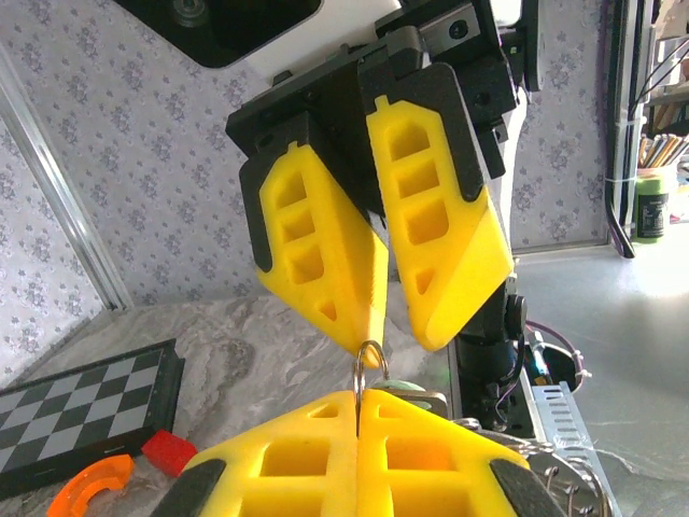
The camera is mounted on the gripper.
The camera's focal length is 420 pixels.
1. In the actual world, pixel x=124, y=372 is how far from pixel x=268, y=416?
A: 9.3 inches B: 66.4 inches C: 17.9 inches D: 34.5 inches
A: 9.3 inches
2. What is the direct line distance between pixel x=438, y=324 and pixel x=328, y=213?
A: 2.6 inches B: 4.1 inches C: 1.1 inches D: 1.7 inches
D: 1.7 inches
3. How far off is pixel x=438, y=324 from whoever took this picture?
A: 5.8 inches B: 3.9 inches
B: 3.9 inches
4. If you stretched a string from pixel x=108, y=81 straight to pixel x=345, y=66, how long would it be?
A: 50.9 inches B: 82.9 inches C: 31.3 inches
C: 31.3 inches
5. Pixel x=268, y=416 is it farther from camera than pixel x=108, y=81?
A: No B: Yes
A: No
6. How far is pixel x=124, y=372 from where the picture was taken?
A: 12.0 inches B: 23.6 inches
B: 23.6 inches
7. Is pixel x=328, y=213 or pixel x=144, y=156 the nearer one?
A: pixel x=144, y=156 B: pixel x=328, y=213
B: pixel x=328, y=213
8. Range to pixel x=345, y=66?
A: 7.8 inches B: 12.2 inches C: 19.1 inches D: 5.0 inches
D: 5.0 inches
